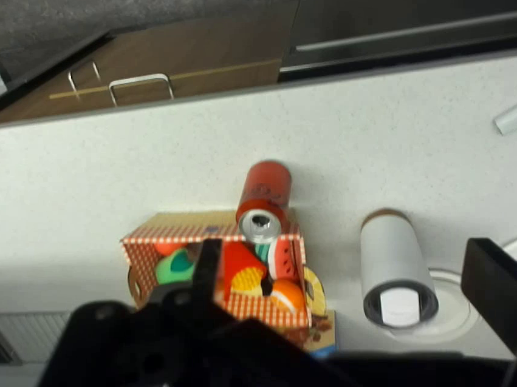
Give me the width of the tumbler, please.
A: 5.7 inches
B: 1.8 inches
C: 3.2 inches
C
